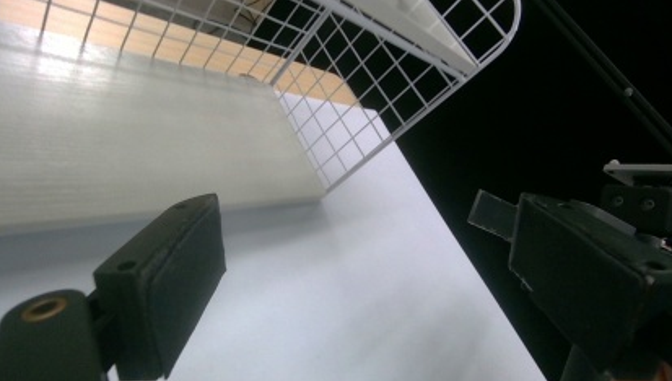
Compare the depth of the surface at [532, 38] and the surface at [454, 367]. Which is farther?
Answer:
The surface at [532, 38].
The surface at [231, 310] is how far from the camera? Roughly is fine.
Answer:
The depth is 245 millimeters.
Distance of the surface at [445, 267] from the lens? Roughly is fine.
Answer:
I'd estimate 489 millimeters.
